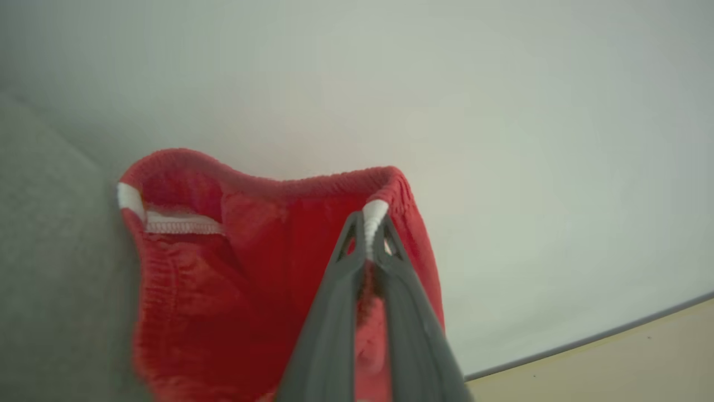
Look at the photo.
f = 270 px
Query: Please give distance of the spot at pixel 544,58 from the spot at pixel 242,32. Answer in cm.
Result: 29.0 cm
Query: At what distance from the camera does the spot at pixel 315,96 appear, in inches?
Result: 10.4 in
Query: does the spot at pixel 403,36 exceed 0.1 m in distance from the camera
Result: yes
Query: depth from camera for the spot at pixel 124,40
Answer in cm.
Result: 20.5 cm
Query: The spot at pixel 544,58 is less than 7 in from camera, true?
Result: no
